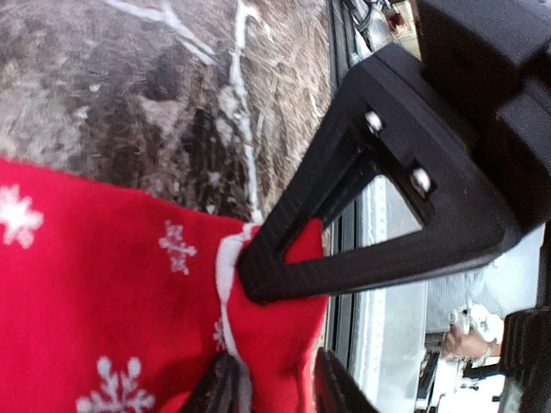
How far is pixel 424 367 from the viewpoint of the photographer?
0.618 meters

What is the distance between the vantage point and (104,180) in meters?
0.071

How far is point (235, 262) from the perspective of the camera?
0.325ft

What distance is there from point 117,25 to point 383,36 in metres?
0.571

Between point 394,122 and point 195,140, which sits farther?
point 195,140

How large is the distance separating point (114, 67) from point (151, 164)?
0.033 m

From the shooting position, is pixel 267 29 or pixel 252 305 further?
pixel 267 29

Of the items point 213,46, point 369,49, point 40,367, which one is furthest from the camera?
point 369,49

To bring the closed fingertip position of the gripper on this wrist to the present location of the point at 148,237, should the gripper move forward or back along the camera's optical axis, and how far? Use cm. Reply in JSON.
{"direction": "back", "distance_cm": 1.8}

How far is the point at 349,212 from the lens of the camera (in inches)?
8.19

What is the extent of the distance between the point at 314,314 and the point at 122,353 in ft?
0.184

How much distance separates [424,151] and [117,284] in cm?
8.0

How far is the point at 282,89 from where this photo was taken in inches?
5.91

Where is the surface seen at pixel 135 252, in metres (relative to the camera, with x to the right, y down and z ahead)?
(-0.033, 0.011, 0.069)

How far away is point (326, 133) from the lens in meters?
0.084

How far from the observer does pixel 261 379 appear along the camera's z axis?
3.40 inches

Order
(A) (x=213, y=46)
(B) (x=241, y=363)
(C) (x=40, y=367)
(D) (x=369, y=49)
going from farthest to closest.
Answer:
1. (D) (x=369, y=49)
2. (A) (x=213, y=46)
3. (B) (x=241, y=363)
4. (C) (x=40, y=367)

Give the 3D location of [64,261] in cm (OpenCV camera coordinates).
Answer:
(-4.5, 1.2, 5.3)

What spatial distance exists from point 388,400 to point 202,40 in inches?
15.41

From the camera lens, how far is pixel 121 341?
0.061 m

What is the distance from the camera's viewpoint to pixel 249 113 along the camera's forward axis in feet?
0.411

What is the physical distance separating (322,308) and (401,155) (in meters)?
0.050

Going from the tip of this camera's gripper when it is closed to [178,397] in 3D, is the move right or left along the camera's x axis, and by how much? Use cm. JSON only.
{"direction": "left", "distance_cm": 2.8}

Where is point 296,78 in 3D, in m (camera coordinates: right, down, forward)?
(0.017, -0.077, 0.165)

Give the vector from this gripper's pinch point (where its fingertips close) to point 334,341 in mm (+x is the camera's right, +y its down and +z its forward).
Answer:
(41, 36, 87)

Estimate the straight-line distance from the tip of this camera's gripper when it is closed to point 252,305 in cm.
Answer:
2.1

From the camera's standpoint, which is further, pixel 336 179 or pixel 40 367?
pixel 336 179
